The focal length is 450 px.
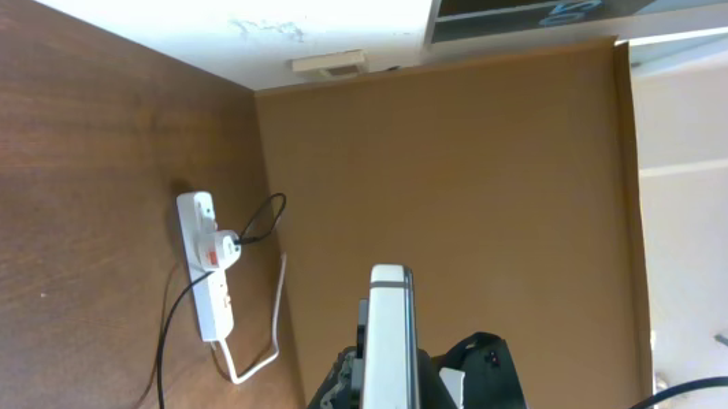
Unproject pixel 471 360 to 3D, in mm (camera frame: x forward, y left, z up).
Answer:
(284, -70, -102)

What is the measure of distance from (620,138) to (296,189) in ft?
2.303

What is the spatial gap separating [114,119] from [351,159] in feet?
1.756

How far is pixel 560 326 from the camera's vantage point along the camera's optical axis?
941mm

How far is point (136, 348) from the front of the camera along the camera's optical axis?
47.8 centimetres

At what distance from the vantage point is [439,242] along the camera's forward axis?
3.159ft

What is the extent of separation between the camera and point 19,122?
0.378 meters

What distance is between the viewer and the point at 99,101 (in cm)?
47.7

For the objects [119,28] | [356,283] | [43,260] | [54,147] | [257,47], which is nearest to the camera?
[43,260]

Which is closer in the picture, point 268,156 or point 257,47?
point 257,47

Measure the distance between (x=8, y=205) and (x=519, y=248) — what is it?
850 millimetres

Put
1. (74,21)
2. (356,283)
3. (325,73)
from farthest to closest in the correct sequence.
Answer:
1. (356,283)
2. (325,73)
3. (74,21)

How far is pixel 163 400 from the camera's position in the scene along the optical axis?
51.0cm

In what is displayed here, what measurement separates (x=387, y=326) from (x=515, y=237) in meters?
0.914

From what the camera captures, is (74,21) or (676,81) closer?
(74,21)

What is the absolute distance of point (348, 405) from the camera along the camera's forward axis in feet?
0.229

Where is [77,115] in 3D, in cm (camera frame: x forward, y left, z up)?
(44.3, 27.4, 8.5)

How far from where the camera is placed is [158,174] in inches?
22.29

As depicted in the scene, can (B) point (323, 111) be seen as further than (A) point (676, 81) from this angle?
No

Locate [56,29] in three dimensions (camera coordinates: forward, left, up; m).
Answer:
(0.433, 0.286, 0.163)

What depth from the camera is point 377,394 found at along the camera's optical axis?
0.237 feet

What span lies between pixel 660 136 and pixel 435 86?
1.722 meters

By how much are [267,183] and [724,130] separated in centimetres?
224.2
